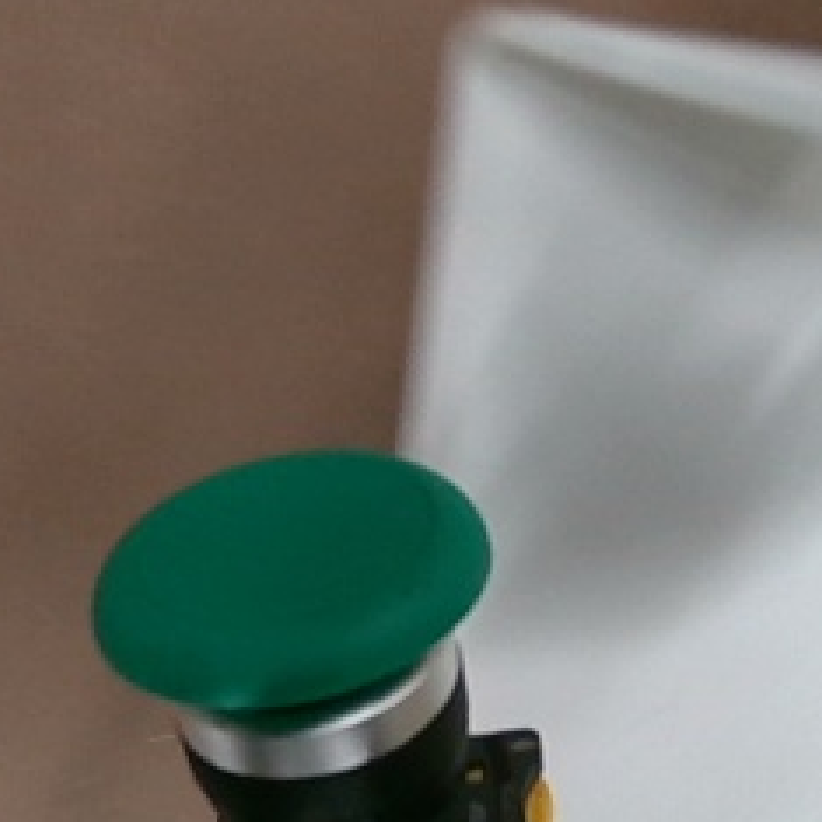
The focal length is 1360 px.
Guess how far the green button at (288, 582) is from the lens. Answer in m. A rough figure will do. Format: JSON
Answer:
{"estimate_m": 0.13}
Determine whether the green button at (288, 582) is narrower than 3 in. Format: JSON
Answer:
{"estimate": true}
